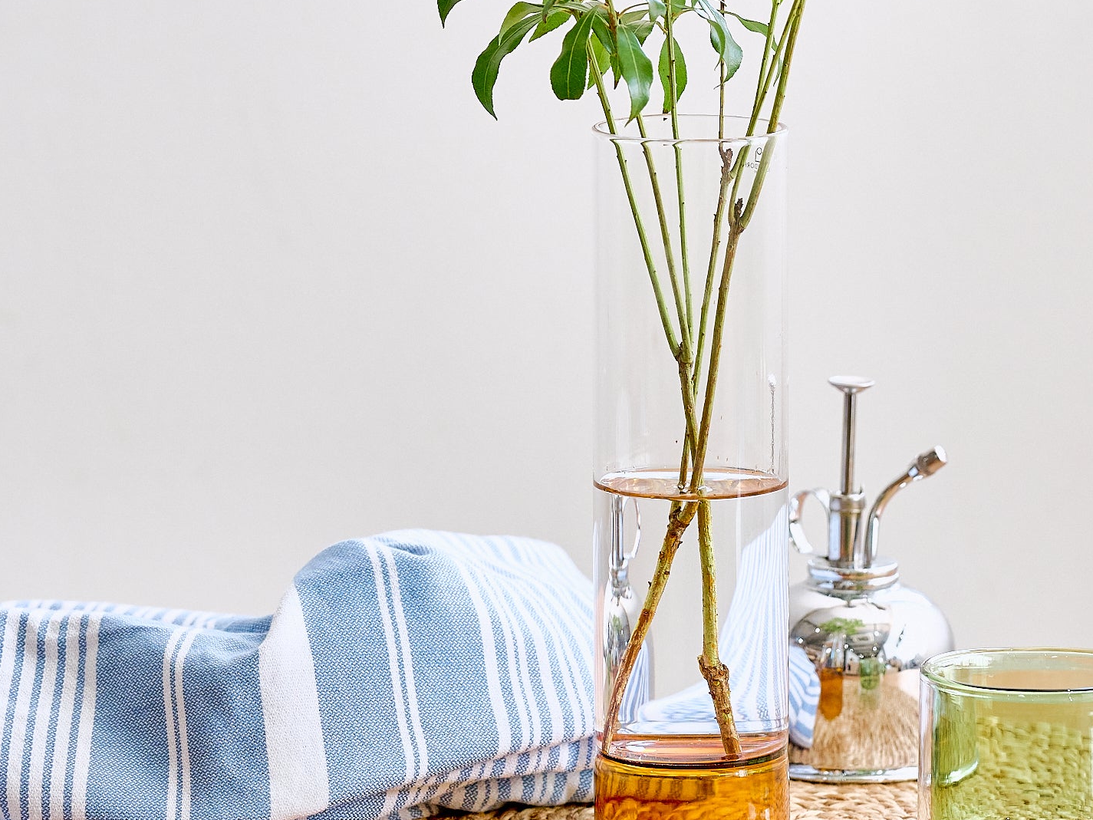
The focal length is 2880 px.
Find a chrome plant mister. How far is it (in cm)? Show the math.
Position in the image: (860, 627)
Edge pixels: (857, 375), (864, 779)
Apparent size = √((864 - 857)² + (779 - 375)²) = 404 px
Real size ≈ 16.4 cm
Distance from the camera = focal length × real size / apparent size = 2880 × 16.4 / 404 = 116.9 cm
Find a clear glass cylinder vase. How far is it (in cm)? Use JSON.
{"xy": [688, 507], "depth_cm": 102.9}
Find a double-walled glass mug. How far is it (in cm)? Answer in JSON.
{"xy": [1054, 771], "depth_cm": 100.5}
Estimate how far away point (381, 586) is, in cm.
111.6
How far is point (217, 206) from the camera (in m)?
1.449
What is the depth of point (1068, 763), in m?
1.003
